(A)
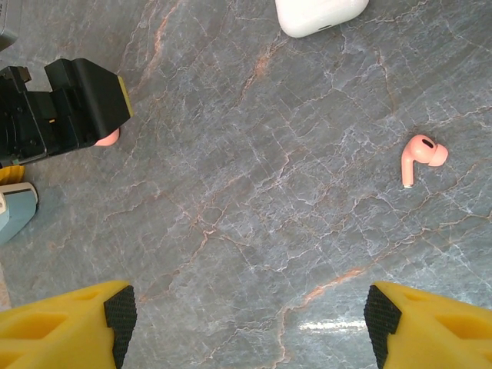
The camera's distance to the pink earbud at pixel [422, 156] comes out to 17.3 cm.
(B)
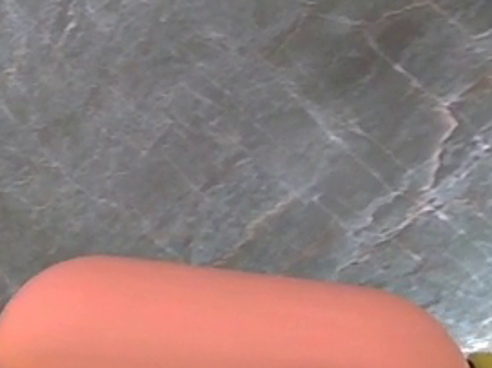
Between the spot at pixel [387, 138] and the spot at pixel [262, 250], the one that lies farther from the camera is the spot at pixel [262, 250].
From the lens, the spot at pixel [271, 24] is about 15.2 cm away.
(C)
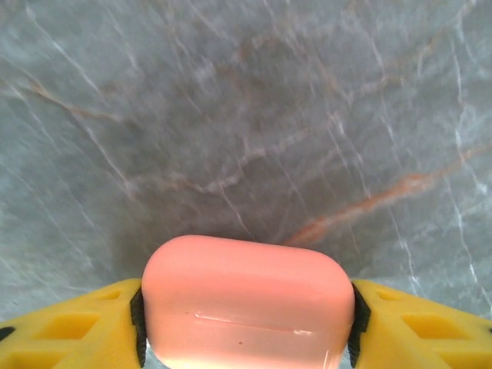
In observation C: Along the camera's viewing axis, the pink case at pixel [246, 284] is 7.7 cm out.
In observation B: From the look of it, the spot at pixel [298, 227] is 17.0 cm from the camera.
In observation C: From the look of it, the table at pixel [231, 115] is 8.2 cm from the camera.
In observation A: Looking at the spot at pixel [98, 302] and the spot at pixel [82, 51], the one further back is the spot at pixel [82, 51].
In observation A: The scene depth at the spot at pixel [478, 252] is 17.5 cm.
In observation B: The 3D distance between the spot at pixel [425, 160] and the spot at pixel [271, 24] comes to 4.4 cm.
